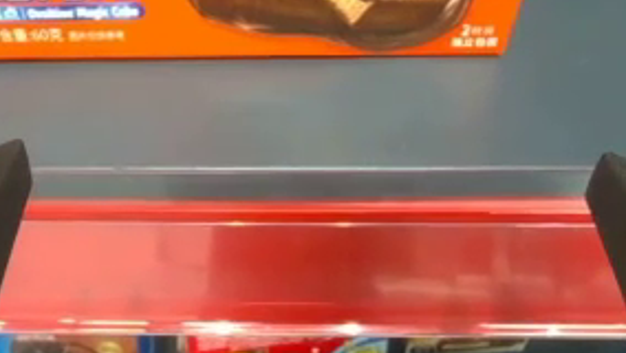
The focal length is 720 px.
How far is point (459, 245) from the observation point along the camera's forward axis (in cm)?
19.4

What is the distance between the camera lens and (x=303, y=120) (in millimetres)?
211

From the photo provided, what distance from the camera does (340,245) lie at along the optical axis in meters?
0.192

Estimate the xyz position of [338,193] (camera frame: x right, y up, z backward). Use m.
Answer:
(0.007, -0.005, -0.197)

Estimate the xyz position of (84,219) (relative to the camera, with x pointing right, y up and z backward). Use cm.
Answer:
(-6.1, -1.1, -18.8)

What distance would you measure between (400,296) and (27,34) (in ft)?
0.458

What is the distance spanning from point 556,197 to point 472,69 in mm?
54

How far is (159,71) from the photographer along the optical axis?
0.226 metres

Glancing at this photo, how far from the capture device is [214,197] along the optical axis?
0.640ft

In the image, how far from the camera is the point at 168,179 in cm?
19.3

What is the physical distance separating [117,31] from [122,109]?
0.028 meters

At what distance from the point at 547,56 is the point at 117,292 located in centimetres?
15.1

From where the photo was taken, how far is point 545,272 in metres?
0.198

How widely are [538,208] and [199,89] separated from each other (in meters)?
0.103

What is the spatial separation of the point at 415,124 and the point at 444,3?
38mm

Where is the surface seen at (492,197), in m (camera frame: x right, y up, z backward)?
(0.047, -0.006, -0.195)

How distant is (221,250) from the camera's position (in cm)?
19.2

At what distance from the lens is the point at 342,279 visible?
0.196 metres
